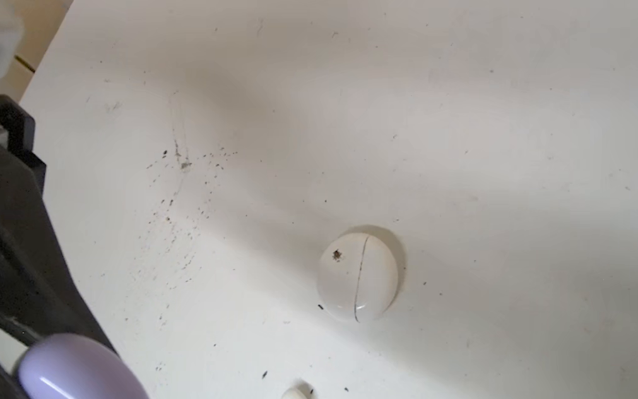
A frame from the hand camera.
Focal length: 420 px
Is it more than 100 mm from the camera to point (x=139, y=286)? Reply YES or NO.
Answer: YES
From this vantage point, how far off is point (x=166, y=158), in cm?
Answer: Approx. 38.9 cm
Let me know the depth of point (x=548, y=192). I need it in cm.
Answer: Approx. 22.2 cm
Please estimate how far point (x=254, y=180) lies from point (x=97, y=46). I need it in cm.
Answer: Approx. 32.1 cm
